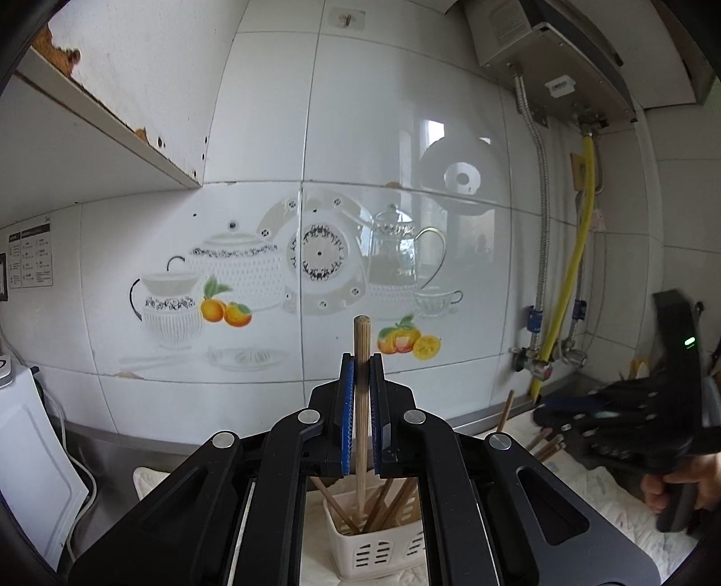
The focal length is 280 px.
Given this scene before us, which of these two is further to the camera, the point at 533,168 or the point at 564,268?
the point at 564,268

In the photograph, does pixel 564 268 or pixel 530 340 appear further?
pixel 564 268

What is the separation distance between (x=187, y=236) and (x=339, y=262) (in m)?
0.19

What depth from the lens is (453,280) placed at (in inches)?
15.12

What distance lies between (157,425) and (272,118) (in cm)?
45.4

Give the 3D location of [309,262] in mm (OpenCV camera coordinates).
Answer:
(-64, -34, 324)

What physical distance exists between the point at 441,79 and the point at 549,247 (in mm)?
360

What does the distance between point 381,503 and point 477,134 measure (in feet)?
1.71

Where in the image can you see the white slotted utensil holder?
(374, 548)

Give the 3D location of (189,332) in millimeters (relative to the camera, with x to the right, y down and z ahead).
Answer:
(-216, 50, 292)

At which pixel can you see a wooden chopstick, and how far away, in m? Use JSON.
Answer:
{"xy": [362, 356], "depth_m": 0.122}

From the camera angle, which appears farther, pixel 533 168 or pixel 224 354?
pixel 533 168

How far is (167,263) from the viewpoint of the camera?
0.27 m

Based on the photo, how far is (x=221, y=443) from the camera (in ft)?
0.20

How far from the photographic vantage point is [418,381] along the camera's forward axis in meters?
0.40

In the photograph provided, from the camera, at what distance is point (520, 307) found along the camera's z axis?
434mm

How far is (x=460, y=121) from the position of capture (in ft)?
1.16

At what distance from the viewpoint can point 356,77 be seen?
0.30 m

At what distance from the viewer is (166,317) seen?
28.1 centimetres
